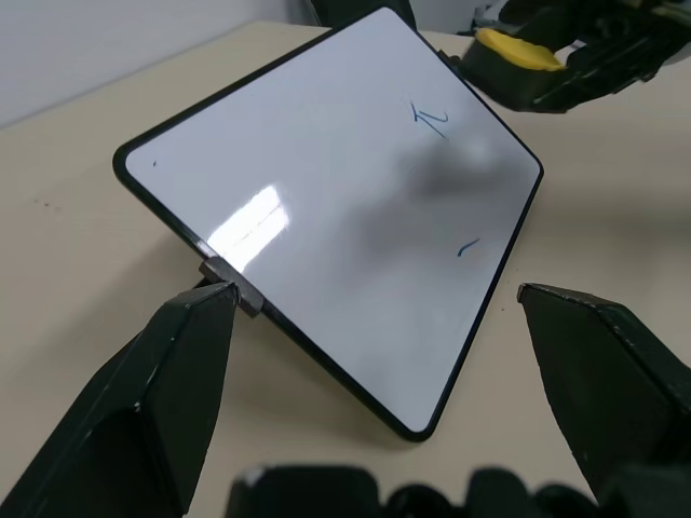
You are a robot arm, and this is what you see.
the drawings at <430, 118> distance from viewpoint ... 30.6 centimetres
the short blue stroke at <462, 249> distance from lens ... 27.1 centimetres
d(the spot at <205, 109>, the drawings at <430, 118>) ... 16.5 centimetres
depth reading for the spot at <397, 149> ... 27.7 centimetres
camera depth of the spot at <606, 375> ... 7.1 centimetres
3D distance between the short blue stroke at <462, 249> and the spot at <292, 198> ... 11.7 centimetres
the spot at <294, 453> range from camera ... 20.9 centimetres
